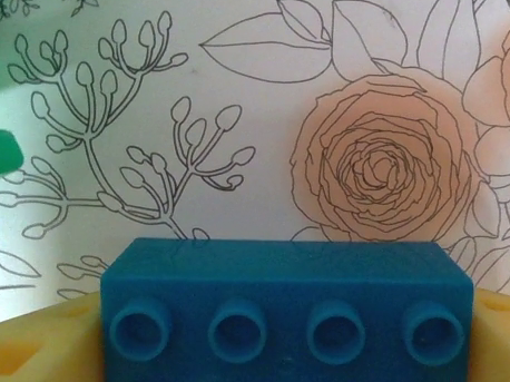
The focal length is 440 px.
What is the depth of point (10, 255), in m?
0.093
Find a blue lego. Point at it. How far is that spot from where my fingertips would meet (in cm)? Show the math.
Where the fingertips would meet: at (284, 306), depth ≈ 9.3 cm
Blue lego: at (217, 324), depth ≈ 7.0 cm
Ahead = object depth - fingertip depth = 7.0 - 9.3 = -2.3 cm
Right of the fingertips ≈ -1.1 cm
Down from the fingertips ≈ -0.6 cm
Distance = √(ahead² + right² + down²) = √((-2.3)² + (-1.1)² + (-0.6)²) = 2.6 cm
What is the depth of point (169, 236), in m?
0.092
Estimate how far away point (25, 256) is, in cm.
9.3
